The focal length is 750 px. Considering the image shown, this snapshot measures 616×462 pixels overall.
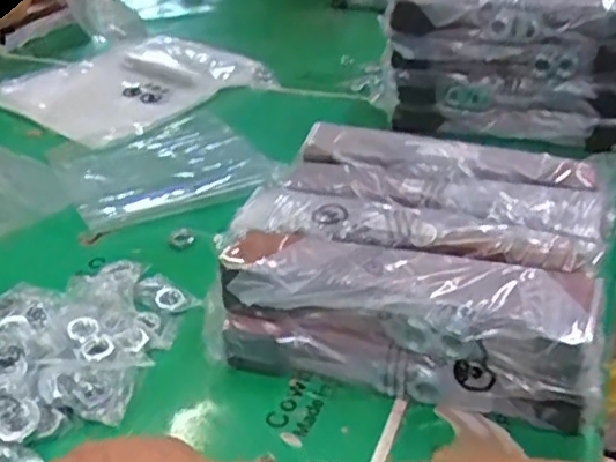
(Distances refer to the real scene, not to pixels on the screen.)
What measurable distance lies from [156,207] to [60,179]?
0.144 meters

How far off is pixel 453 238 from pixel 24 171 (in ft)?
1.870

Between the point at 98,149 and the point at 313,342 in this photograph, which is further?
the point at 98,149

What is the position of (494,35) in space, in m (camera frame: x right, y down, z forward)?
(0.226, -0.238, 0.915)

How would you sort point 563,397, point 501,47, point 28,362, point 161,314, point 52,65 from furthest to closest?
point 52,65 → point 501,47 → point 161,314 → point 28,362 → point 563,397

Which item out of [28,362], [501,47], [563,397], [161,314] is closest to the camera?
[563,397]

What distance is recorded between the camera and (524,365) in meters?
0.572

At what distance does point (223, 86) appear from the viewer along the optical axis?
3.671 feet

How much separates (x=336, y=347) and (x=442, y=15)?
46.5 cm

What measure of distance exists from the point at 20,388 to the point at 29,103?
0.620 m

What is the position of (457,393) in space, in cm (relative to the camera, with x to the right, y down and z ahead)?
(11.9, 13.0, 60.3)

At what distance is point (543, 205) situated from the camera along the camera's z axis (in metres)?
0.684

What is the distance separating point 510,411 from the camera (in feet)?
1.950

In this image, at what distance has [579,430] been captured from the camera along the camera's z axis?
58.0 centimetres

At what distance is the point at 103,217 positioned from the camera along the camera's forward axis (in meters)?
0.840

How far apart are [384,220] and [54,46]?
2.770 ft

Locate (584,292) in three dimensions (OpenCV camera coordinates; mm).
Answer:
(213, 48, 582)

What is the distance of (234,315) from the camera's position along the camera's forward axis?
2.087 ft

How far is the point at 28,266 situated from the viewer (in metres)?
0.786

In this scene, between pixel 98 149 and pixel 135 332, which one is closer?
pixel 135 332

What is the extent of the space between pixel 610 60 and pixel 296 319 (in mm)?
534

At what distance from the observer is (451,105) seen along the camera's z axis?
3.213ft
